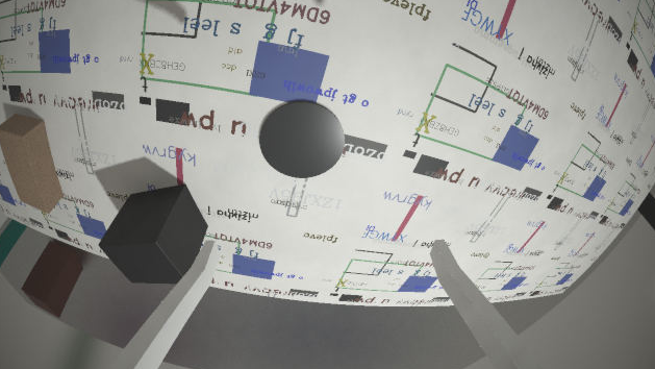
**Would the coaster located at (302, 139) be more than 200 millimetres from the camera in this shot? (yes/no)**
Yes.

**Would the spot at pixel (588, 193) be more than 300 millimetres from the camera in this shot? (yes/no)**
Yes.

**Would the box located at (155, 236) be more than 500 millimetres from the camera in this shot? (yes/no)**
No.

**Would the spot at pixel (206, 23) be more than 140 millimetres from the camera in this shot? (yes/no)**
Yes.

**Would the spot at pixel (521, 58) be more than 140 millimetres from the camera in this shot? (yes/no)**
Yes.

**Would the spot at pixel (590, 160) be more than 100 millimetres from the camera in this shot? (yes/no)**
Yes.

